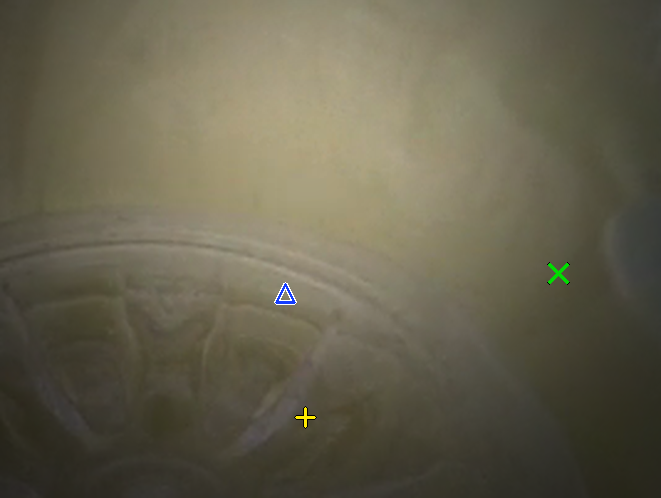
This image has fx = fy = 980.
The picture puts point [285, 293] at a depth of 0.099 meters.
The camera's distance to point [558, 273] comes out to 0.157 meters.
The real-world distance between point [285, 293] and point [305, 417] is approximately 0.013 meters.
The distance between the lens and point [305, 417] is 0.094 meters.
